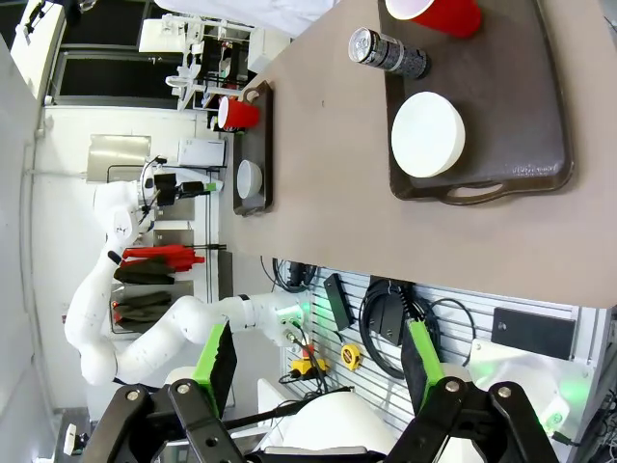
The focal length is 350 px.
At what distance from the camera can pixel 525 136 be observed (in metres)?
0.35

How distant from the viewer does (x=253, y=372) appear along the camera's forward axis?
11.856 feet

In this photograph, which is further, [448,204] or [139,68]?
[139,68]

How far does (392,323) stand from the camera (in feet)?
2.45

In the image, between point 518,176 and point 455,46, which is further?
point 455,46

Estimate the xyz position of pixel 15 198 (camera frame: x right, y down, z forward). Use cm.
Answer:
(-331.8, -47.9, 292.6)

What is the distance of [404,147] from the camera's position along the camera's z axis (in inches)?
17.79

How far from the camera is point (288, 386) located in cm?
114.3

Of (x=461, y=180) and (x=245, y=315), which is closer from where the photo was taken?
(x=461, y=180)

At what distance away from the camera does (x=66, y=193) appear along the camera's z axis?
3.52 m

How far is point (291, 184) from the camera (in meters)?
0.86

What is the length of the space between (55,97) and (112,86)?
2.613 feet

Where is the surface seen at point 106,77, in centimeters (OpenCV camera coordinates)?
(-262.2, -210.7, 363.9)

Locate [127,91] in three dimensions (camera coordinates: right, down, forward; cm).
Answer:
(-234.0, -192.5, 379.8)

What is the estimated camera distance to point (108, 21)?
3525mm

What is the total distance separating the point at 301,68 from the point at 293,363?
83.2 cm

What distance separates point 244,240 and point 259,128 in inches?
14.93

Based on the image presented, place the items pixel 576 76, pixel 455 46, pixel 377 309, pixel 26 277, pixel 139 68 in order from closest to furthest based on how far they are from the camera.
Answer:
pixel 576 76, pixel 455 46, pixel 377 309, pixel 26 277, pixel 139 68

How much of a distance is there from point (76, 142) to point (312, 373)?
4178mm

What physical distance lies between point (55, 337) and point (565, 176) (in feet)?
15.95

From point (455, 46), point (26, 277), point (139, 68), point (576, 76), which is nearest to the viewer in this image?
point (576, 76)

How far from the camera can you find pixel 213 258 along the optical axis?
4298 mm

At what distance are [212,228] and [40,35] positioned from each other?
11.408 ft
